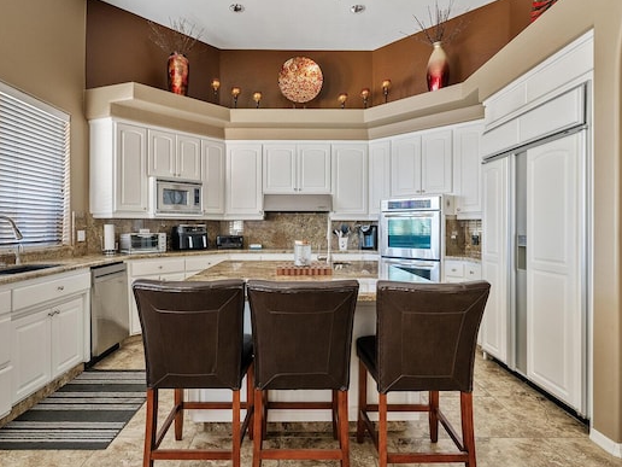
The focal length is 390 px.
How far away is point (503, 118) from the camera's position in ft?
10.7

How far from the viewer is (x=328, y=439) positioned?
7.23 ft

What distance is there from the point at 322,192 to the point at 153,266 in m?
2.30

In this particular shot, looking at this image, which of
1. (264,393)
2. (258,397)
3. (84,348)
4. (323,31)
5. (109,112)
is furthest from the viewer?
(323,31)

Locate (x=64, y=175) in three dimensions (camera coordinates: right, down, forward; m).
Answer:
(-2.46, -0.58, 3.79)

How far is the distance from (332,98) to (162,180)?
255 centimetres

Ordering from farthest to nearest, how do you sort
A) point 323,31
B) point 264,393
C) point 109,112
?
1. point 323,31
2. point 109,112
3. point 264,393

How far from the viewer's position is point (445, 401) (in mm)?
2766

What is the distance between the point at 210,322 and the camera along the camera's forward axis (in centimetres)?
161

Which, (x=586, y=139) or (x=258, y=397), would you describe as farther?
(x=586, y=139)

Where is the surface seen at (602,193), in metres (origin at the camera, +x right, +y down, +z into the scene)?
(1.58, -0.22, 2.19)

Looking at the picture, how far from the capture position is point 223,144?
508cm

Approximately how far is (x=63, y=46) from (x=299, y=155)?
2.79 m

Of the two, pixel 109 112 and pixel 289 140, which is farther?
pixel 289 140

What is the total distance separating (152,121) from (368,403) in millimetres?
3750

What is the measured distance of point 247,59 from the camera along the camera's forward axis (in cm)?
534

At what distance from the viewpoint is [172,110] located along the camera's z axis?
4397mm

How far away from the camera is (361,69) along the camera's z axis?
541 cm

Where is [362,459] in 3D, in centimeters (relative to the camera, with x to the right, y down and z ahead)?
(26, 117, 203)

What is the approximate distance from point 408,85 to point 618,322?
12.5 feet

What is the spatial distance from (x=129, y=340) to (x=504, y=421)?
11.4 feet

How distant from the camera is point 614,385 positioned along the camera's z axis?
212 cm

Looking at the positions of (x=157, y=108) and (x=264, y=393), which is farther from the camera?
(x=157, y=108)
